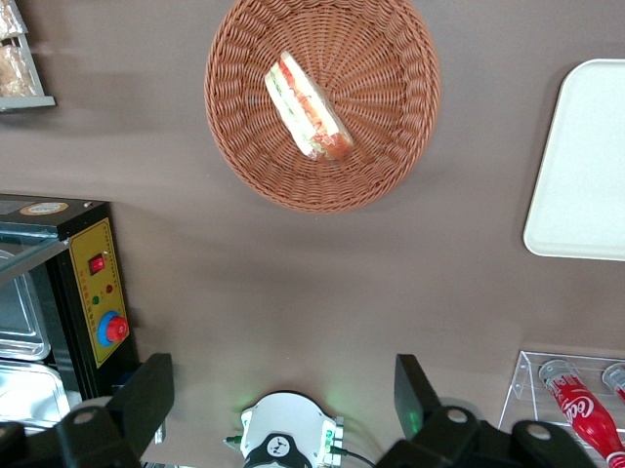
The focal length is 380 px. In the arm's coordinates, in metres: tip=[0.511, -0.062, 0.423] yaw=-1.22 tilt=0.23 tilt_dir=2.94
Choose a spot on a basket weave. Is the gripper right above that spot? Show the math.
Basket weave: at (365, 51)
Going straight down, the gripper lands at: (339, 175)
Offset right in the picture ~ 0.030 m
Offset up in the picture ~ 0.161 m
Picture right, in the arm's axes = (cos(yaw), sin(yaw)) = (cos(-1.22), sin(-1.22)) = (0.344, -0.939)
Picture up, in the arm's axes = (-sin(yaw), cos(yaw)) = (0.939, 0.344)
Move = offset right * picture right + offset up * picture up = 0.030 * (0.344, -0.939) + 0.161 * (0.939, 0.344) = (0.161, 0.027) m
Target = tip + move = (0.511, -0.062) + (0.161, 0.027) = (0.672, -0.035) m
Distance to move = sqrt(0.161**2 + 0.027**2) = 0.163 m
Lined up (within 0.02 m)? 0.163 >= 0.02, so no
